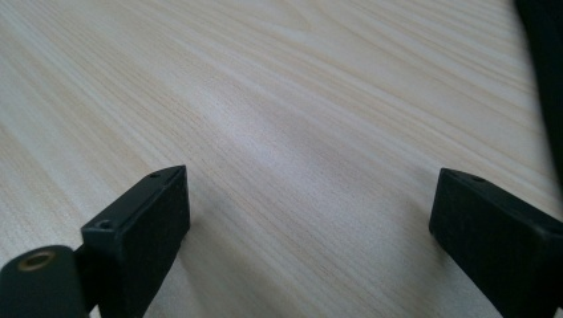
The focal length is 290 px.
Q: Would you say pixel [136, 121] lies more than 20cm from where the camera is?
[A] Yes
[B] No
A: [B]
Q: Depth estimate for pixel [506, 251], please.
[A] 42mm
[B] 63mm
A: [B]
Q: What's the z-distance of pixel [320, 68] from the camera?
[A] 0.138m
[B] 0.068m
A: [A]
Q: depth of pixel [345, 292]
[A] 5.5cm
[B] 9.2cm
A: [B]
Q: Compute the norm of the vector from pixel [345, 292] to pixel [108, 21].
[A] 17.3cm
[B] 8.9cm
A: [A]
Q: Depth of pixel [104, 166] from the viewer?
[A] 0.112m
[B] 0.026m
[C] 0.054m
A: [A]
